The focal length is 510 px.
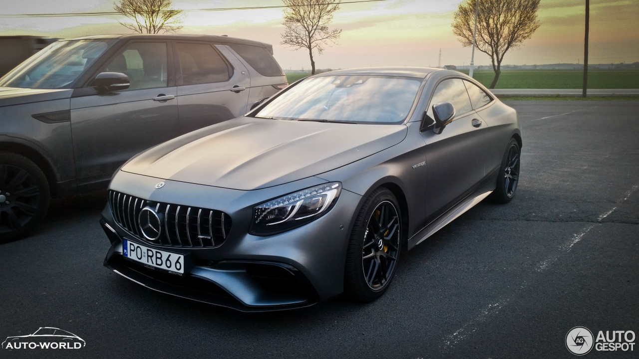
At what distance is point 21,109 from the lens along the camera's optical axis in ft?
15.0

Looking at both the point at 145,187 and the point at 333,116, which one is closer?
the point at 145,187

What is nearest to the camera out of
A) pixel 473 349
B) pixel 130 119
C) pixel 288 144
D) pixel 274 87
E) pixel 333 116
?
pixel 473 349

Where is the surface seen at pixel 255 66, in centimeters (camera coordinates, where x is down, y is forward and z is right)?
(-150, 684, -85)

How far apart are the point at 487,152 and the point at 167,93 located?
3.48 m

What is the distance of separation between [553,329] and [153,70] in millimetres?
4725

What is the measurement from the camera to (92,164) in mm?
5082

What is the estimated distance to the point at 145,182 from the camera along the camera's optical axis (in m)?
3.20

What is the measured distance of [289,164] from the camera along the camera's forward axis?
313 cm

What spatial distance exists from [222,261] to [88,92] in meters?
3.12

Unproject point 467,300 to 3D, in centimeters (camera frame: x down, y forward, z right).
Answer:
(80, 339, 97)

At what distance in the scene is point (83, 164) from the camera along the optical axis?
5.02 metres

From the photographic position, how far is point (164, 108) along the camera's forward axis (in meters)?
5.67

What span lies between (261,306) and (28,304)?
1.70m

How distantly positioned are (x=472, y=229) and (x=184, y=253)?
298 centimetres

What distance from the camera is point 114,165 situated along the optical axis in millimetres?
5230

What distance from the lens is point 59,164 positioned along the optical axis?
4.84m

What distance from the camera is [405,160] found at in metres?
3.58

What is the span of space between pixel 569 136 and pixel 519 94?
23065mm

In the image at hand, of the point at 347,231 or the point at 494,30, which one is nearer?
the point at 347,231

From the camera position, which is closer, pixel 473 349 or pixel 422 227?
pixel 473 349

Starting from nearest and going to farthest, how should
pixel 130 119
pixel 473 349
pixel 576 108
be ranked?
pixel 473 349
pixel 130 119
pixel 576 108

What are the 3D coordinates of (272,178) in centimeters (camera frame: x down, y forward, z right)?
(-1, 295, -27)
